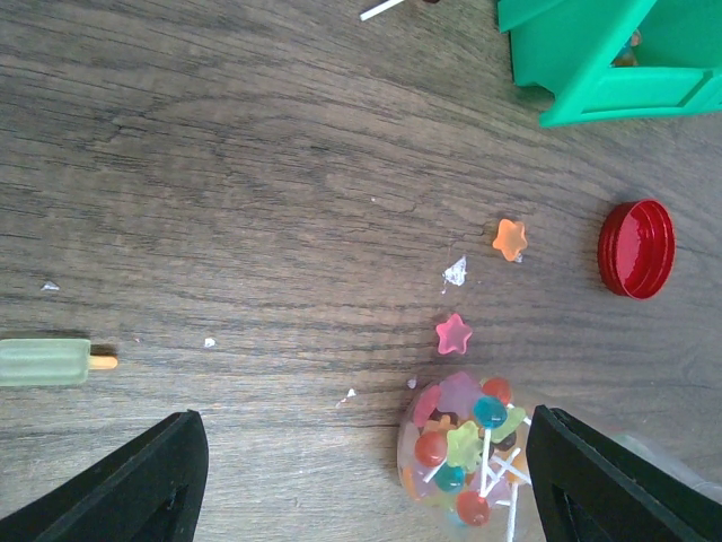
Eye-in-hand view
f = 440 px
(1) Suppose the robot is aiming for the green popsicle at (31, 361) but is positioned above the pink star at (455, 332) by mistake. To fix this, should it move left or right?
Solution: left
(2) Sorting by position in the frame with the highest in the image listed first, which of the pink star at (455, 332) or the orange star at (510, 242) comes first?
Solution: the orange star
(3) If the green popsicle is dragged toward the pink star at (455, 332), which side of the green popsicle trails, left or right?
Solution: left
(4) Suppose the orange star at (510, 242) gets bumped rightward in the photo. Does that move it toward the centre?
Solution: no
(5) If the only one of the green popsicle and the pink star at (455, 332) left unmoved is the one nearest the lens, is the pink star at (455, 332) left unmoved?
Solution: no
